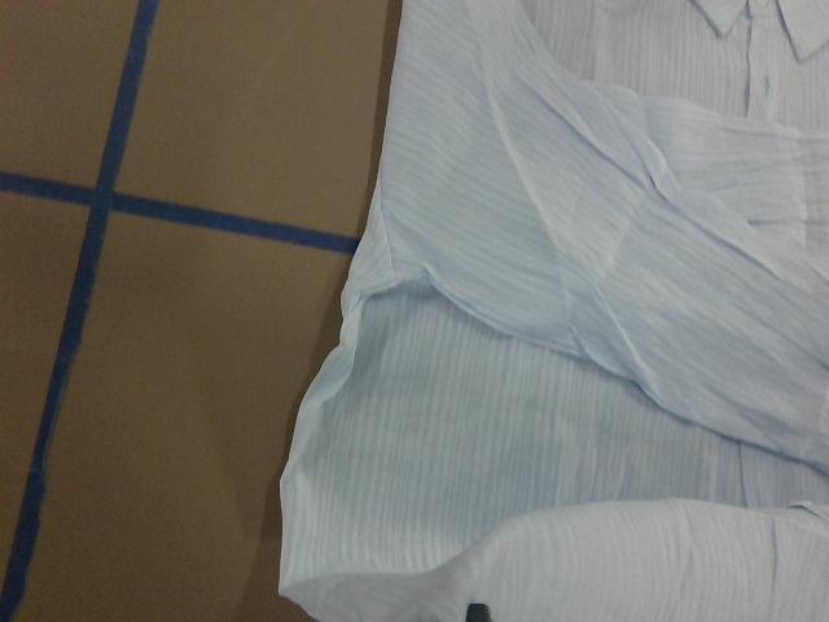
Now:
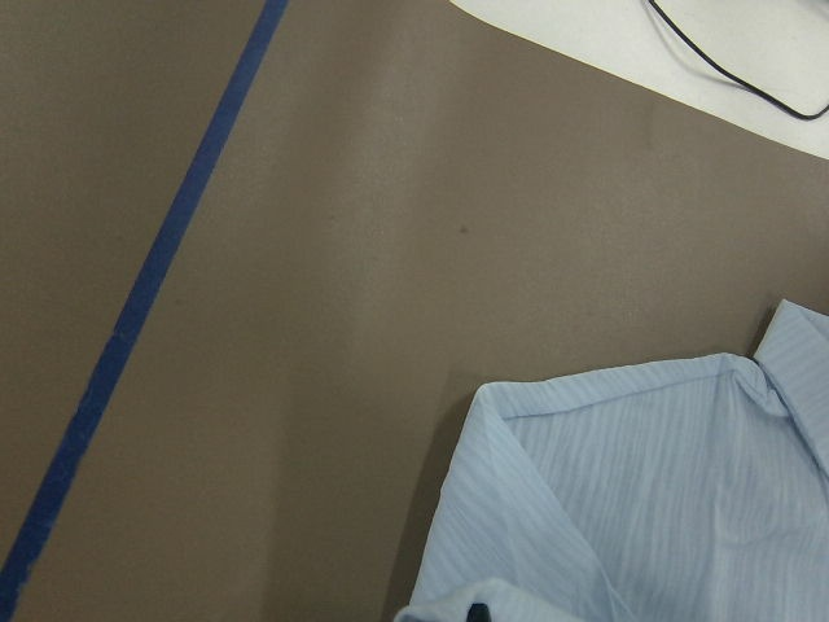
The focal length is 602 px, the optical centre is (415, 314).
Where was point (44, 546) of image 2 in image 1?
[87, 310]
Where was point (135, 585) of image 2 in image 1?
[151, 336]
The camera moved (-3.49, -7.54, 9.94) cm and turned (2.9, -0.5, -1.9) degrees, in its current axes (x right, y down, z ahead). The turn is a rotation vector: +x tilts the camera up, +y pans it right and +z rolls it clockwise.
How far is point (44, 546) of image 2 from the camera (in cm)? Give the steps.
Match in image 1: (87, 310)
Lens distortion: small
Without the rotation = (87, 310) rotated by (-2.9, 0.5, 1.9) degrees = (93, 330)
Disparity in y = 330 - 546 = -216 px
Pixels from centre = 330 - 314 = 16 px
Depth = (focal length * move down - pixels from centre * move ahead) / disparity = (602 * (-7.54) - 16 * 9.94) / (-216) = (-4539.08 - 159.04) / (-216) = -4698.12 / (-216) = 21.8 cm
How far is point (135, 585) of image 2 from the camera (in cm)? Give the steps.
Match in image 1: (151, 336)
Lens distortion: small
Without the rotation = (151, 336) rotated by (-2.9, 0.5, 1.9) degrees = (155, 358)
Disparity in y = 358 - 585 = -227 px
Pixels from centre = 358 - 314 = 44 px
Depth = (focal length * move down - pixels from centre * move ahead) / disparity = (602 * (-7.54) - 44 * 9.94) / (-227) = (-4539.08 - 437.36) / (-227) = -4976.44 / (-227) = 21.9 cm
